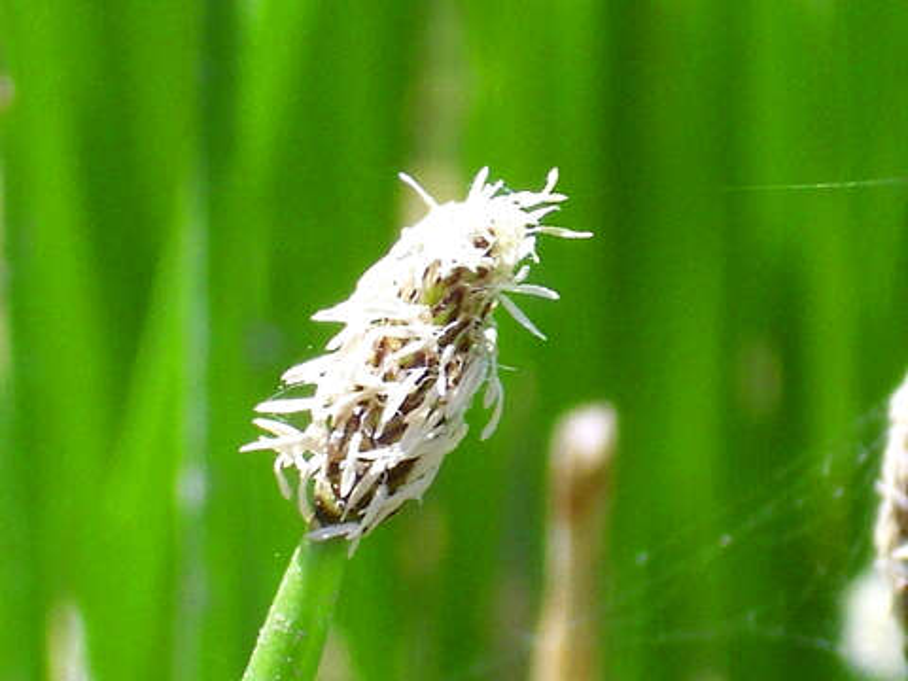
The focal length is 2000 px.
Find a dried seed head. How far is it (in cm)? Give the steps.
Position in the image: (409, 358)
Endpoints: (311, 536), (549, 173)
Size in pixels = sqrt((549 - 311)^2 + (536 - 173)^2) = 434 px
Actual size: about 1.5 cm
Depth = focal length * actual size / size in pixels = 2000 * 1.5 / 434 = 6.9 cm
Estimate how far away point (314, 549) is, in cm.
6.8
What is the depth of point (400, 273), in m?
0.070
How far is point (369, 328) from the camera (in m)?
0.069
